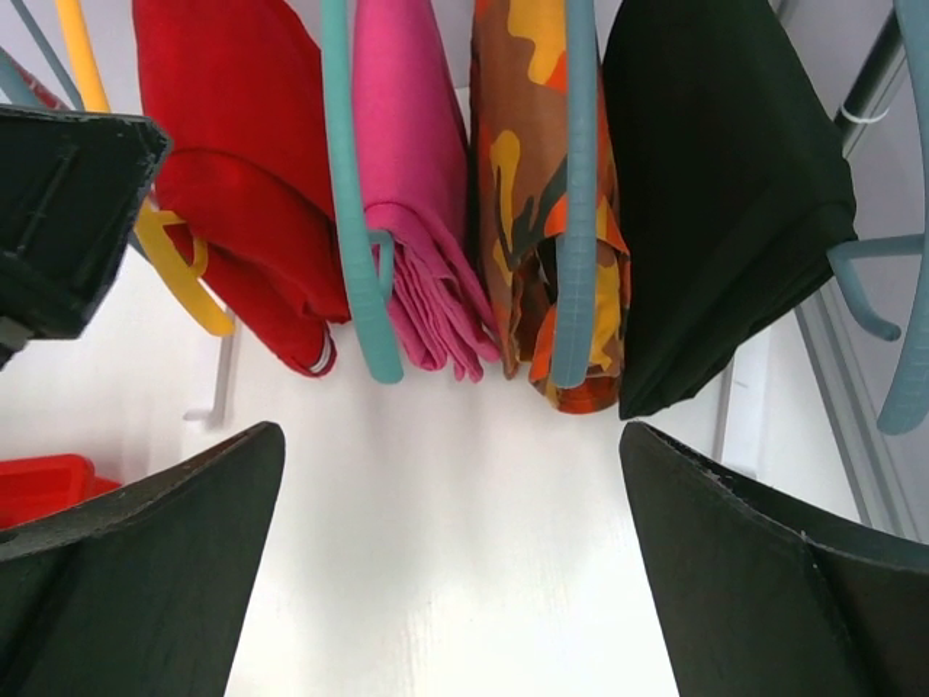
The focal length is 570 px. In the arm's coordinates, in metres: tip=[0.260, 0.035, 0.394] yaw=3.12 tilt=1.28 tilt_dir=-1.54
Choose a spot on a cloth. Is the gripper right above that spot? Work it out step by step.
Cloth: at (736, 177)
Spot straight below the gripper: (516, 546)
Offset right in the image: about 0.120 m
Offset up in the image: about 0.138 m
Image right, in the arm's axes = (cos(yaw), sin(yaw)) = (cos(3.12), sin(3.12)) = (-1.000, 0.022)
Image up, in the arm's axes = (-sin(yaw), cos(yaw)) = (-0.022, -1.000)
Move = offset right * image right + offset up * image up = 0.120 * (-1.000, 0.022) + 0.138 * (-0.022, -1.000) = (-0.123, -0.135) m
Goal = tip + move = (0.260, 0.035) + (-0.123, -0.135) = (0.137, -0.100) m
Distance to move = sqrt((-0.123)^2 + (-0.135)^2) = 0.183 m
Lined up (within 0.02 m)? 0.183 >= 0.02, so no
